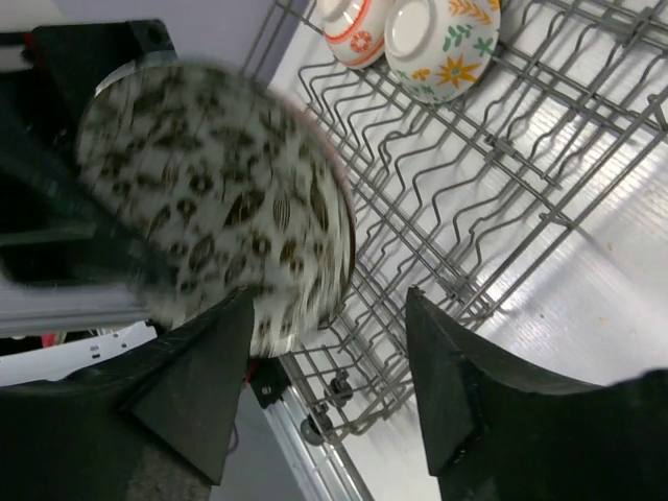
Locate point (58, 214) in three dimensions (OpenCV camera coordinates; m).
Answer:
(-0.105, -0.012, 0.149)

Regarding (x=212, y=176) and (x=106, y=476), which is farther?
(x=212, y=176)

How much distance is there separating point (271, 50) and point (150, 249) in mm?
533

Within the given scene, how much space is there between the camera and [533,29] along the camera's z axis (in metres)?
0.355

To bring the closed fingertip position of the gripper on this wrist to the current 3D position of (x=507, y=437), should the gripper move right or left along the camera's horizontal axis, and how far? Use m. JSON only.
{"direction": "right", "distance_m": 0.028}

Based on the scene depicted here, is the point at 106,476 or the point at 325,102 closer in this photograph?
the point at 106,476

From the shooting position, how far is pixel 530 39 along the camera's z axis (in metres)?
0.357

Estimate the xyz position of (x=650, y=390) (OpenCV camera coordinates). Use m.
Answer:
(0.026, 0.012, 0.034)

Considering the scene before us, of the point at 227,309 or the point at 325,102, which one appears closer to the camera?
the point at 227,309

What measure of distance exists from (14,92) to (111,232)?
0.096 m

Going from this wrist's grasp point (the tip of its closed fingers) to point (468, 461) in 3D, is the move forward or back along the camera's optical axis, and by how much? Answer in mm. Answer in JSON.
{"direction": "back", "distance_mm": 76}

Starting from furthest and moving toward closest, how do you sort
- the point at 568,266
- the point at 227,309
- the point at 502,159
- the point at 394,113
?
the point at 394,113
the point at 502,159
the point at 568,266
the point at 227,309

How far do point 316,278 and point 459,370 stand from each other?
0.095 metres

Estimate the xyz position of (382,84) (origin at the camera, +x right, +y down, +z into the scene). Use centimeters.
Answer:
(4.7, -19.0, 47.0)

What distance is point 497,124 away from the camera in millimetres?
375

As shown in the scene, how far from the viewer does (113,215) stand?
14.8 cm

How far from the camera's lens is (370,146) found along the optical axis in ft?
1.531

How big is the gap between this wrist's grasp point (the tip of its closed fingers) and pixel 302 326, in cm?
2.8

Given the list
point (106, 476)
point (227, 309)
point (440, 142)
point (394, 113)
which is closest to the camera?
point (106, 476)

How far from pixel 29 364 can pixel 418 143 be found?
1.540 ft

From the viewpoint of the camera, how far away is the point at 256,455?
1.963ft

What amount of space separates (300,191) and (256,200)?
0.020m

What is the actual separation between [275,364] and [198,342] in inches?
19.45

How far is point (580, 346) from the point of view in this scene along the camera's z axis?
320 mm

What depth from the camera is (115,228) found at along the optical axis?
14.6 centimetres

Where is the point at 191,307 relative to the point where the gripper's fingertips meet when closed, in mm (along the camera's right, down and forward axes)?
(-59, 7, 26)

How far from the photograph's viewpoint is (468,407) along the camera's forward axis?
73 millimetres
